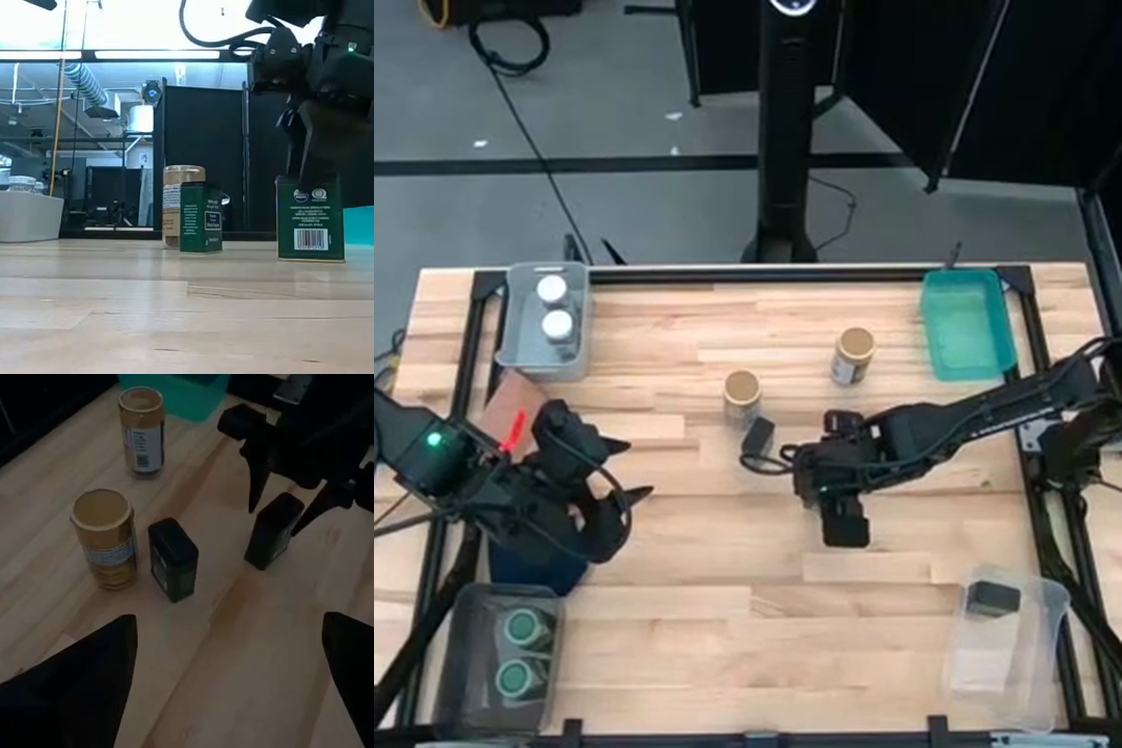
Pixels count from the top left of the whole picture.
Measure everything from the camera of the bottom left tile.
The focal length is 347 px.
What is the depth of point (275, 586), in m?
0.429
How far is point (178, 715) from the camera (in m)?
0.340
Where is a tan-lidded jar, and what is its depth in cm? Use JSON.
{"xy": [104, 538], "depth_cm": 32.6}
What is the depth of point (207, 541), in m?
0.461
